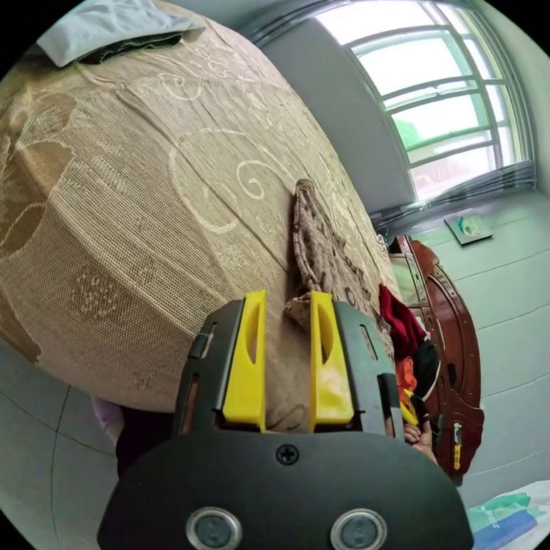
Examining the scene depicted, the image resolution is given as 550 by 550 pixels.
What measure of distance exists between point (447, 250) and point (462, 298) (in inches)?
27.87

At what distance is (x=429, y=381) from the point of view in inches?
32.05

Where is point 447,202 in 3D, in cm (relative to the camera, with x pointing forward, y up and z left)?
(202.9, 107.0, -230.3)

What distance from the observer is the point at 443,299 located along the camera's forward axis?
152.1 cm

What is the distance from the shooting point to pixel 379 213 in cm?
251.5

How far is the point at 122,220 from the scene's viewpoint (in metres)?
0.115

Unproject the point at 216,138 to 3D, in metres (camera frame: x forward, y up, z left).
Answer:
(0.242, 0.191, 0.083)

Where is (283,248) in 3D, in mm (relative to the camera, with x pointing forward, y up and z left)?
(285, 38, -11)

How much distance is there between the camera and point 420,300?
1.545m

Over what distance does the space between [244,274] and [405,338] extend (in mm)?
948

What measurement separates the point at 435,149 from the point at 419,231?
1161mm

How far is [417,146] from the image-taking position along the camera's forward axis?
185.5cm

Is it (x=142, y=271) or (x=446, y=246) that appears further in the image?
(x=446, y=246)

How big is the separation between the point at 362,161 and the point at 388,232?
1.051m

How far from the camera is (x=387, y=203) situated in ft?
7.878

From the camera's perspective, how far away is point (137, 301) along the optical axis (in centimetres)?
11.6

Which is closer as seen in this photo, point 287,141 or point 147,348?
point 147,348

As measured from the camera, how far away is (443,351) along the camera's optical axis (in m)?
1.152

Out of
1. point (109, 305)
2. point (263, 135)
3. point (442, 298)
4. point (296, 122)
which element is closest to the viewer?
point (109, 305)

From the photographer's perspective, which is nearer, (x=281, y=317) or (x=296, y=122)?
(x=281, y=317)

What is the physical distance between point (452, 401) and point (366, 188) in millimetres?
2470

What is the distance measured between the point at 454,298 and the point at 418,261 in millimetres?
640

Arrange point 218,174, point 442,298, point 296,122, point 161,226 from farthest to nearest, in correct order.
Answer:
point 442,298 > point 296,122 > point 218,174 > point 161,226
